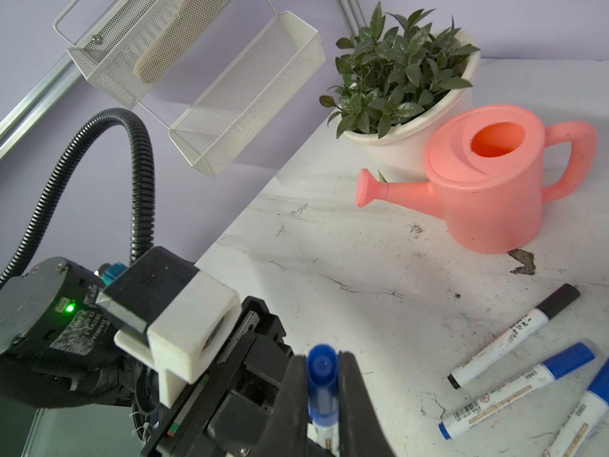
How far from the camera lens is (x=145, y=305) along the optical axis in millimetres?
105

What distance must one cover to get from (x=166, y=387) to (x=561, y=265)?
339 millimetres

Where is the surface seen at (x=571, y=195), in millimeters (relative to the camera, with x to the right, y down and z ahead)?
(287, -33, 257)

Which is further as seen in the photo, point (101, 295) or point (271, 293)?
point (271, 293)

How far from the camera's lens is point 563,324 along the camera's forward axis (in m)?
0.218

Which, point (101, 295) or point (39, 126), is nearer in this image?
point (101, 295)

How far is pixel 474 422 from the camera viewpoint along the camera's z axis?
0.712ft

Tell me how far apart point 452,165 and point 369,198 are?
0.291ft

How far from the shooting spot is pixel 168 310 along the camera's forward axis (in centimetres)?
10.5

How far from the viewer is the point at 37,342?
0.146 meters

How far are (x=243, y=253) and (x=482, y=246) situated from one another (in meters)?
0.451

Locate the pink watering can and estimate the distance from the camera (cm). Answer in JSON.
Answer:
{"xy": [489, 186], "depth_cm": 20.0}

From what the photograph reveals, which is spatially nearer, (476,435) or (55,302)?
(55,302)

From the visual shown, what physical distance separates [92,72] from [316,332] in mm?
451

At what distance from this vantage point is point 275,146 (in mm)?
681

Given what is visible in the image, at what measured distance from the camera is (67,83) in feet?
1.508

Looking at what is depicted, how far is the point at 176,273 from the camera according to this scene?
0.115 m

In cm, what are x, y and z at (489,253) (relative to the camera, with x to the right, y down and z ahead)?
(21.1, 2.6, 28.0)
